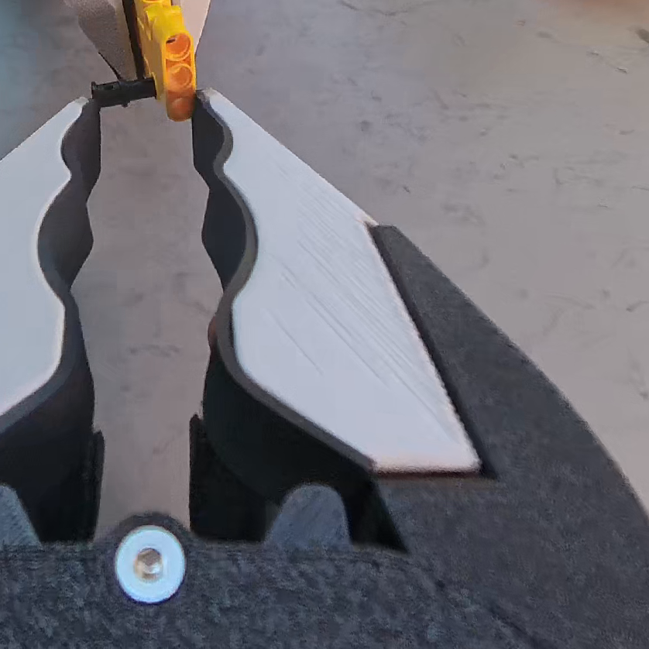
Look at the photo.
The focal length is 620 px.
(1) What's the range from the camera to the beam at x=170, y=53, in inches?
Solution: 5.0 in
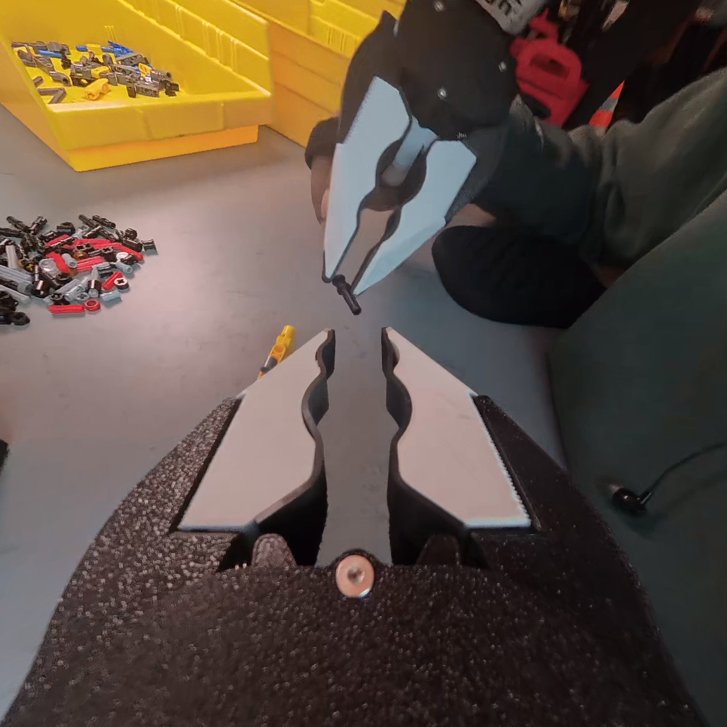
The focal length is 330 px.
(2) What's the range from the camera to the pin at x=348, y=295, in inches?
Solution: 6.6 in
